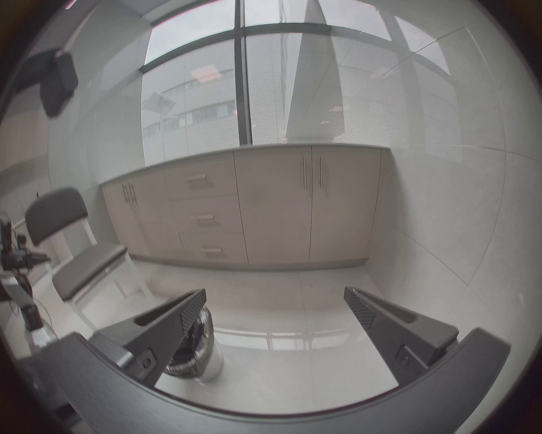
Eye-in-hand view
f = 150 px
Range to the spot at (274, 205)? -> 0.741 m
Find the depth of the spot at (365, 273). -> 0.843 m
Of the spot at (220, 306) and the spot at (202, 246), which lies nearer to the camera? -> the spot at (220, 306)
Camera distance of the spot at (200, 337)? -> 0.330 m
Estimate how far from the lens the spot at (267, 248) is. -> 0.841 m
